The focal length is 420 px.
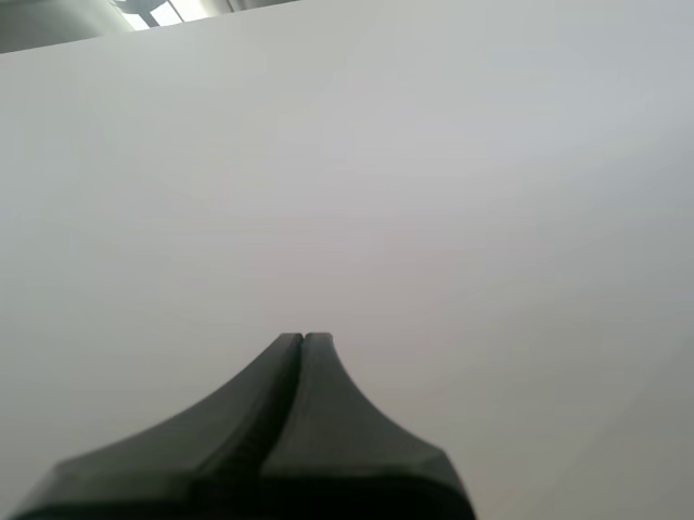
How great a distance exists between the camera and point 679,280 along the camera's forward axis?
1.442 ft

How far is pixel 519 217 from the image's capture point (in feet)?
1.454

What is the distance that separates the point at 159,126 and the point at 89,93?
0.088 meters

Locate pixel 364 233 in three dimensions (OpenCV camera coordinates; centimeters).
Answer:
(1.0, -2.6, 44.7)

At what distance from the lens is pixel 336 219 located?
0.449 metres

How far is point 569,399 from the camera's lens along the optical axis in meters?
0.441

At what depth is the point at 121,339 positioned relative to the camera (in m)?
0.453

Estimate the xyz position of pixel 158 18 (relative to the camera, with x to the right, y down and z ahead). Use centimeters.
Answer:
(-88.8, -108.7, 188.9)

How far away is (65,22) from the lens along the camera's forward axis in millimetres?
1931

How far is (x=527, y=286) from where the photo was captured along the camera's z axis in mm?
443

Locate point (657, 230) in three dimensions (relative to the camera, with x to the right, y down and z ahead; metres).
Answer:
(0.319, -0.030, 0.440)

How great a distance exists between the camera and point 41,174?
46.4 cm

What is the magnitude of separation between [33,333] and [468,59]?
56.0 centimetres

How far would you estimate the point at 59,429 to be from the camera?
456mm

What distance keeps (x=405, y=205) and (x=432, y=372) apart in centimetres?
17.9

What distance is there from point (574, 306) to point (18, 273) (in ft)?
1.976

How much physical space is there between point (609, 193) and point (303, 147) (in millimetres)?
330

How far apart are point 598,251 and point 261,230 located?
35.7 centimetres
